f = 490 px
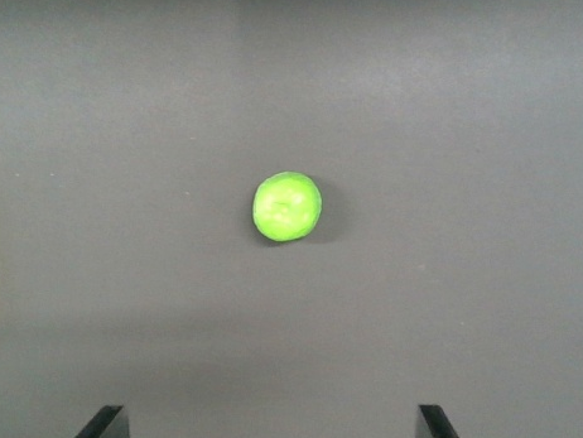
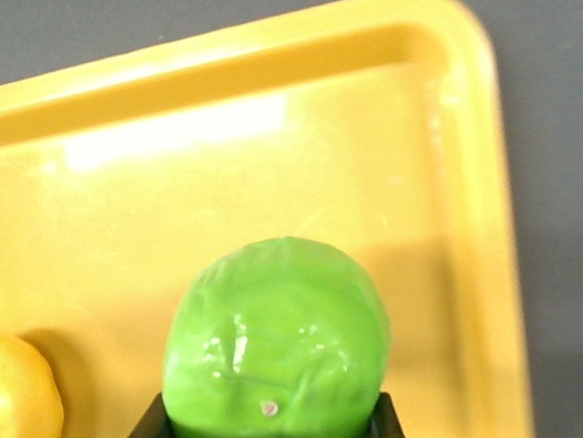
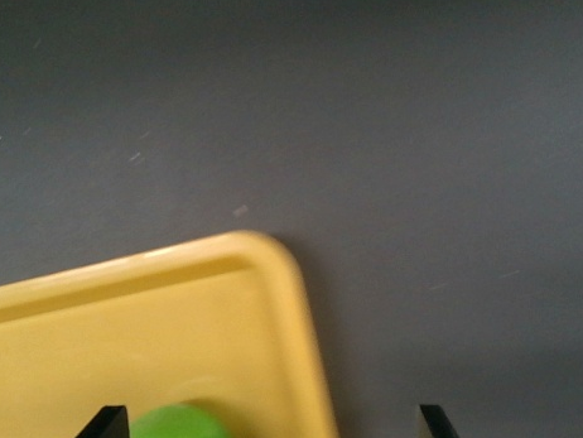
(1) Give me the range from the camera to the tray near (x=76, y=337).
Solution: Depth: 13.0 inches.
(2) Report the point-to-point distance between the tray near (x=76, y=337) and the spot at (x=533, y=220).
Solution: Looks like 12.1 inches.
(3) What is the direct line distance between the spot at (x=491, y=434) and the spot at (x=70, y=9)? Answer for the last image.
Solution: That's roughly 15.4 inches.
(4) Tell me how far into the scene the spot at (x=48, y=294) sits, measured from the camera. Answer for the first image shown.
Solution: Looks like 23.9 inches.
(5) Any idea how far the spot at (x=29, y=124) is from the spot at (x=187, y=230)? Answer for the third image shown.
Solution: Estimated: 5.3 inches.
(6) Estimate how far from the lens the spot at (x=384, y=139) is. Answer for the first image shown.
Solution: Close to 22.3 inches.
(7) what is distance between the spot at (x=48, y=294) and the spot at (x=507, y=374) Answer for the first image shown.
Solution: 22.9 inches
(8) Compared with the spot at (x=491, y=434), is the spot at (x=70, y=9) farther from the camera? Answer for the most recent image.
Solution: Yep.
